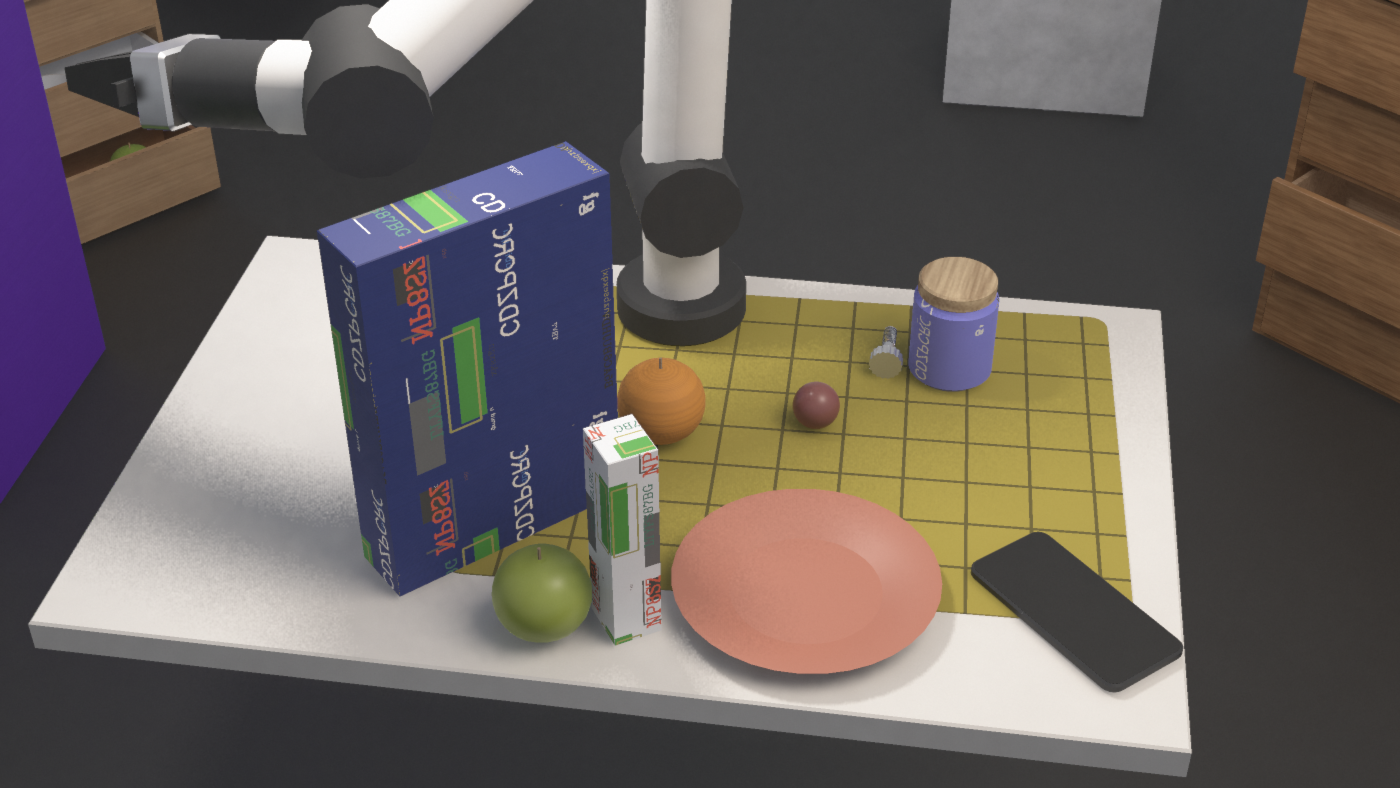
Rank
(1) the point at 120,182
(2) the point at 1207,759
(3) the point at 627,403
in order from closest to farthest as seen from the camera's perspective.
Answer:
(3) the point at 627,403 → (2) the point at 1207,759 → (1) the point at 120,182

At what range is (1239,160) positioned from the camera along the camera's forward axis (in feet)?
10.931

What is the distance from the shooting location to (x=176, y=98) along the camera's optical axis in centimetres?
140.6

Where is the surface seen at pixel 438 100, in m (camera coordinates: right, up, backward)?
(-0.482, 0.541, -3.508)

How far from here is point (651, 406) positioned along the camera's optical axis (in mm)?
1543

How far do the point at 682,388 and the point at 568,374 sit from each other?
5.72 inches

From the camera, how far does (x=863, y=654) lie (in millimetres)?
1372

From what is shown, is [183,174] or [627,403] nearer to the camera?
[627,403]

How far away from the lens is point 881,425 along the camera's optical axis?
1607mm

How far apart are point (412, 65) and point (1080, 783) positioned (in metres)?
1.274

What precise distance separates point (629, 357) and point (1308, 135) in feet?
4.599

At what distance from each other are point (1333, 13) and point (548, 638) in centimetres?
161.3

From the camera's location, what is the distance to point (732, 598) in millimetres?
1434

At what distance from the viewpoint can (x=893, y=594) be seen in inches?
56.38

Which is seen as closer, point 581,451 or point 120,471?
point 581,451

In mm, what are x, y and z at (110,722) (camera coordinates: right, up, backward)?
(-708, -395, -2285)

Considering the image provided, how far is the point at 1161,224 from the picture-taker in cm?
316.6
